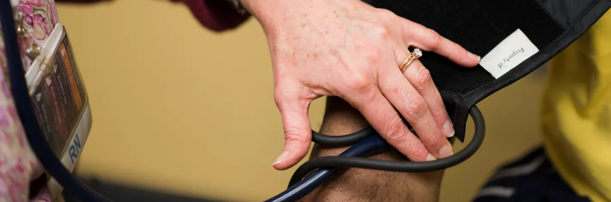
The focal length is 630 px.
Query: I want to know how far the surface at (x=451, y=4) is from the white label on cuff at pixel (x=508, y=54).
A) 58 millimetres
B) 98 millimetres
C) 166 millimetres
D) 35 millimetres
Result: A
Query: Quick one: depth of the white label on cuff?
A) 866 millimetres
B) 486 millimetres
Result: B
Query: Quick one: depth of the surface at (x=424, y=87)?
A) 854 millimetres
B) 481 millimetres
Result: B
Query: Depth of the surface at (x=427, y=50) from the viewer?
A) 4847 millimetres
B) 494 millimetres
C) 2263 millimetres
D) 1057 millimetres
Result: B
